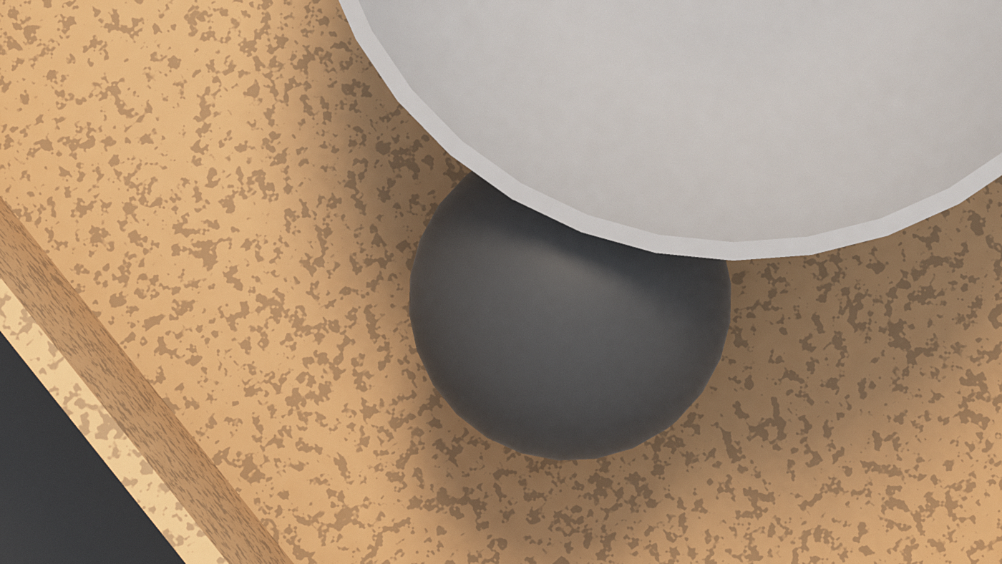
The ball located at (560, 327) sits 39.2 centimeters from the camera.
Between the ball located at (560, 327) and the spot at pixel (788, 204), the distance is 4.3 centimeters.
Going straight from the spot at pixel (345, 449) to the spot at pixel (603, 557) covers 5.3 centimeters.
